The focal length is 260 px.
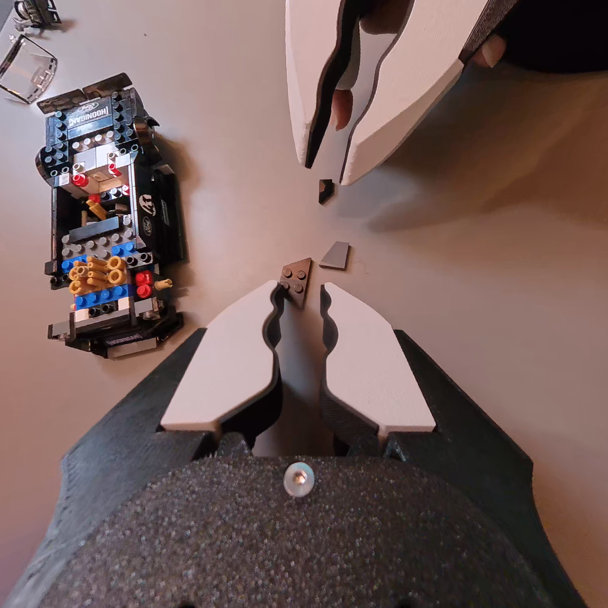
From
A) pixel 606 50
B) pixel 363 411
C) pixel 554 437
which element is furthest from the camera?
pixel 606 50

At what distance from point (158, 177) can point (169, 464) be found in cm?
17.6

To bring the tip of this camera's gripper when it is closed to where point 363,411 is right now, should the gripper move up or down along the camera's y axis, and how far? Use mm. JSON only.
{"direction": "down", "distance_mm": 37}

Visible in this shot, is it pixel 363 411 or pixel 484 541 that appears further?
pixel 363 411

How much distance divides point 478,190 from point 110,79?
0.767 ft

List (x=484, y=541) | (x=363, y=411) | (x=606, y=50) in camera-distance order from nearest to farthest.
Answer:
(x=484, y=541), (x=363, y=411), (x=606, y=50)

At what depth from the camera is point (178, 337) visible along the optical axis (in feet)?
0.510

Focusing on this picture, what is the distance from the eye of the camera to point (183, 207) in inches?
6.82

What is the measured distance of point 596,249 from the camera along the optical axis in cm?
13.1

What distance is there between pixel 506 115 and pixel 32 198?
1.085 feet

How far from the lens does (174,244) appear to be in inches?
6.39

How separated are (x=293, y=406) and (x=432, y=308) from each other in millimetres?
92

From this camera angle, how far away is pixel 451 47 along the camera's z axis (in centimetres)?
8.4

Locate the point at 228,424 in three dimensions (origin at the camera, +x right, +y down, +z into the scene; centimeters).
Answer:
(-1.9, 3.0, 6.3)

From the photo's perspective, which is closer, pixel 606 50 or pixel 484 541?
pixel 484 541

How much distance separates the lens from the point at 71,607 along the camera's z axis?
0.035 m

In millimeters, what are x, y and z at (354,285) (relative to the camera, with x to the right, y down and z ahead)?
(29, -11, 146)

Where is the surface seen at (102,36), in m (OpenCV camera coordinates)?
(-0.172, -0.228, 0.218)

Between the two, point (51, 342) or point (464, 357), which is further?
point (51, 342)

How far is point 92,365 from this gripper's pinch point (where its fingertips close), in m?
0.141

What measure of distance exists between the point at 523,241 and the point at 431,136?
0.269 ft

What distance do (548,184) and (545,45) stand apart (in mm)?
81

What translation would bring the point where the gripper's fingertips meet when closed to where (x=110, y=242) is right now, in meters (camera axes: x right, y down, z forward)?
(-0.110, -0.026, 0.004)

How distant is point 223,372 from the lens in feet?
0.247

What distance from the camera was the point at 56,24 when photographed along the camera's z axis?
0.229m

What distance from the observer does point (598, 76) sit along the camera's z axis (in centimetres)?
14.7

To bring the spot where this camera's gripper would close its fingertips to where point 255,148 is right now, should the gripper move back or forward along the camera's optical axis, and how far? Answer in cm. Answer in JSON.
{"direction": "forward", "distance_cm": 3.0}
